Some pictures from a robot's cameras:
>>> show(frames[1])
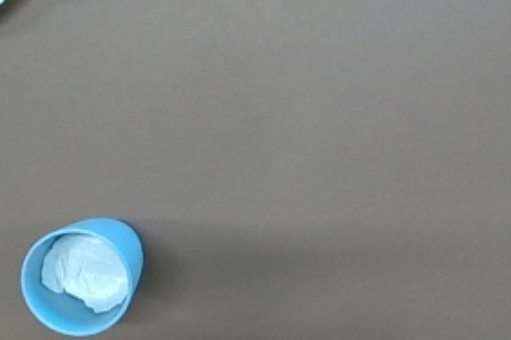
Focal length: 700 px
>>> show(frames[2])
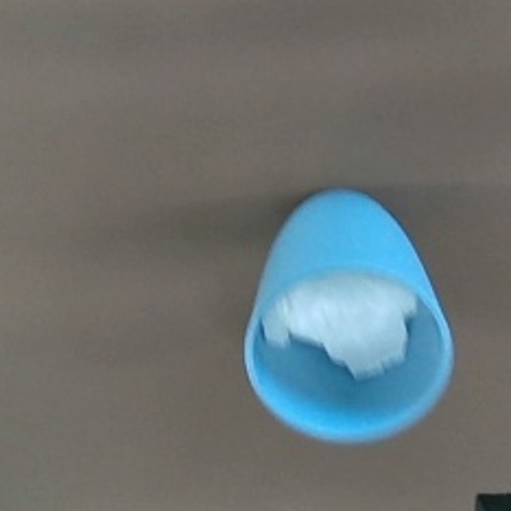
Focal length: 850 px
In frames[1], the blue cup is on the left.
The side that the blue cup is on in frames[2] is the right.
